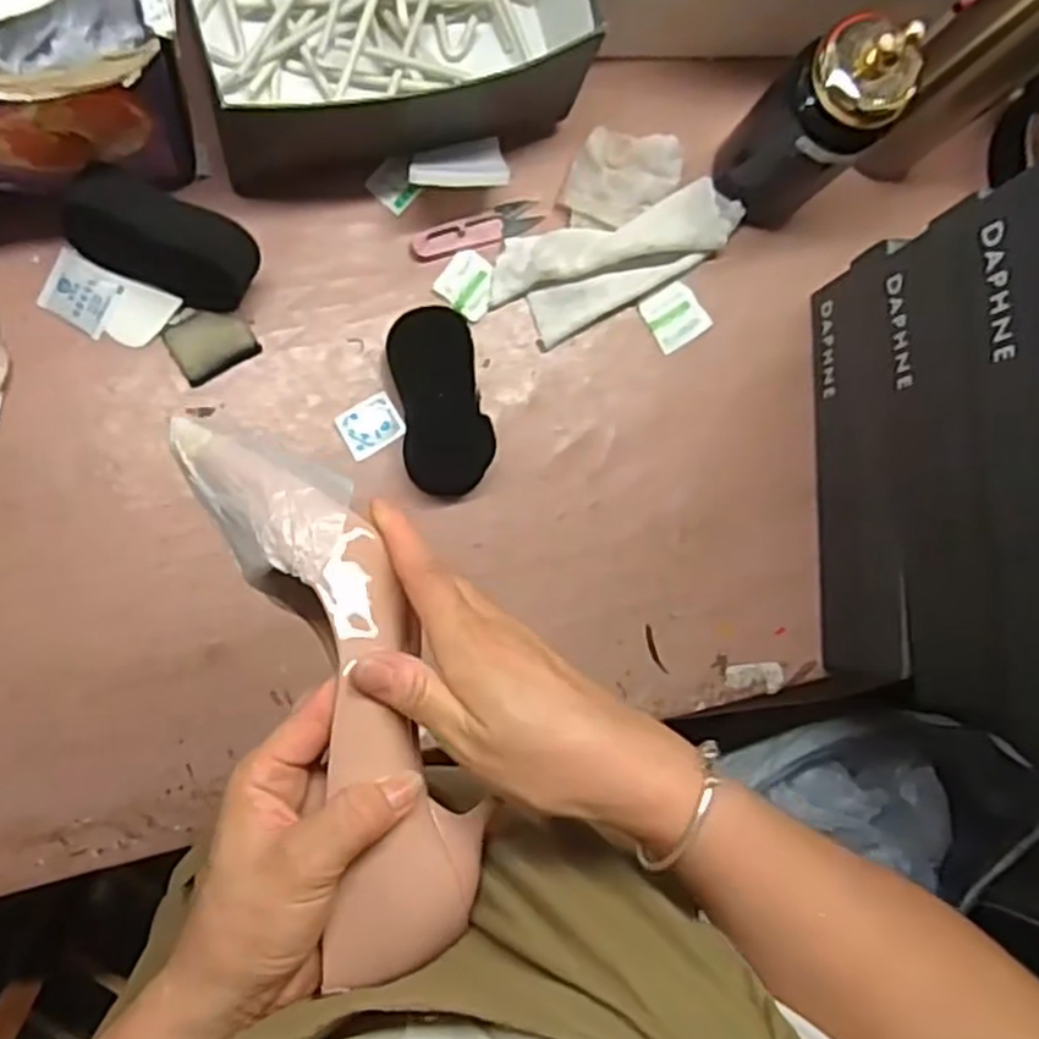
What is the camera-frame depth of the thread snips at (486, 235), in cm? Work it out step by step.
Edges: (410, 254), (544, 211)
Real size parallel to the image plane ≈ 10.5 cm
Apparent size = √((544 − 410)² + (254 − 211)²) = 141 px
Focal length ≈ 850 px
Depth = focal length × real size ÷ apparent size = 850 × 10.5 ÷ 141 = 63.3 cm
